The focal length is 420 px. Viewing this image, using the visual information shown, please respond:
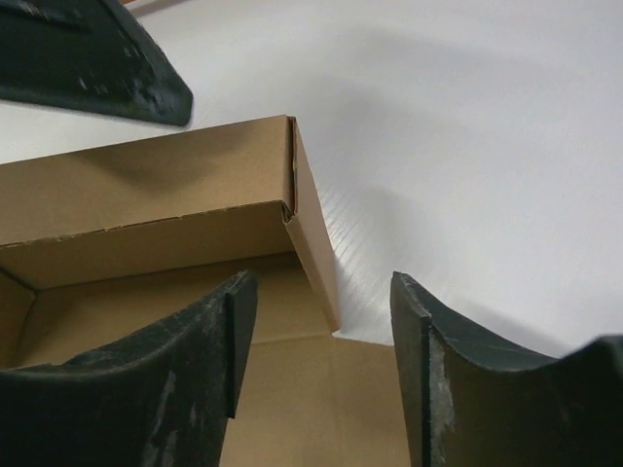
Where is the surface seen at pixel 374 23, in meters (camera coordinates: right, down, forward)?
(0.050, -0.167, 0.331)

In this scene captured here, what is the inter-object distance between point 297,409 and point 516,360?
0.481 ft

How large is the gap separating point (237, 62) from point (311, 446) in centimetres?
27.8

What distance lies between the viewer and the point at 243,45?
1.133 feet

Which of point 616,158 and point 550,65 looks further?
point 550,65

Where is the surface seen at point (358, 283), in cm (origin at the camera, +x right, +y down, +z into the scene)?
(2.5, 2.6, 22.1)

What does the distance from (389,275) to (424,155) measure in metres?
0.08

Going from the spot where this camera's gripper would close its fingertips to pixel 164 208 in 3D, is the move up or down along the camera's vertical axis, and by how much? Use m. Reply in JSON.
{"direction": "up", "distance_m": 0.026}

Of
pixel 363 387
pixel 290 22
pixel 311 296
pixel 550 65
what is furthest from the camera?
pixel 290 22

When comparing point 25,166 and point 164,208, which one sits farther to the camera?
point 25,166

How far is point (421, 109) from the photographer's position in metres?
0.28

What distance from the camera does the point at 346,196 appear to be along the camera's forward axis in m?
0.25

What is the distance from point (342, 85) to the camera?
30.1cm

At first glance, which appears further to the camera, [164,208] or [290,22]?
[290,22]

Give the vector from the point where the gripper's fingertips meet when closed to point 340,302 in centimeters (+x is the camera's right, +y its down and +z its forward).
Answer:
(1.1, 1.8, 6.9)

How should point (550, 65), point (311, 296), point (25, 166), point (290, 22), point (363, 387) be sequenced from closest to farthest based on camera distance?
1. point (25, 166)
2. point (363, 387)
3. point (311, 296)
4. point (550, 65)
5. point (290, 22)

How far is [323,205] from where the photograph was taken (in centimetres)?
25.0

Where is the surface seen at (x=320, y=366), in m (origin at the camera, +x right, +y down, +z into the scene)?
(0.005, 0.064, 0.203)

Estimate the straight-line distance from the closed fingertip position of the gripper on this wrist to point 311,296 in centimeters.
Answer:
7.5

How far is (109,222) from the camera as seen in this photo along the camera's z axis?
14.2 cm

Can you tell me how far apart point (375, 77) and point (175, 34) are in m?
0.19

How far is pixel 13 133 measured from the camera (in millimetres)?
338

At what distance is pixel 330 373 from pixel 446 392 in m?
0.13

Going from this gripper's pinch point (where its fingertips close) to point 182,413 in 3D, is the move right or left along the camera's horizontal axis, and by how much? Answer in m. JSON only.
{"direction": "left", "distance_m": 0.030}

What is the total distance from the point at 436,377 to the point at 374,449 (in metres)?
0.12

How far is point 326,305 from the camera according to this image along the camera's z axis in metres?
0.18

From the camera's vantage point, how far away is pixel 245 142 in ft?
0.51
